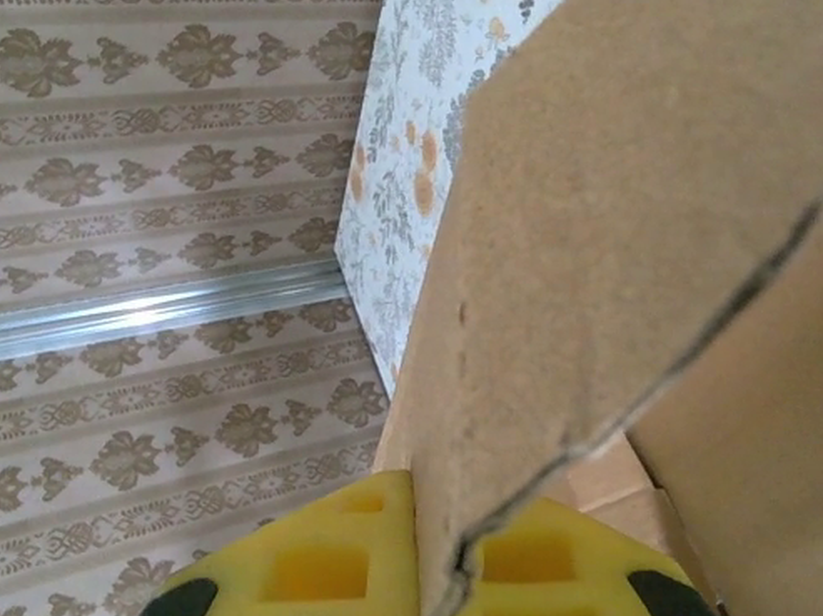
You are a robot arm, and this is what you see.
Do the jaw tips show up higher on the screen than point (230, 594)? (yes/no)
Yes
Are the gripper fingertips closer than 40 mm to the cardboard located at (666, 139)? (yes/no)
No
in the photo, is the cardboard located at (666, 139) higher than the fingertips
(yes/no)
Yes
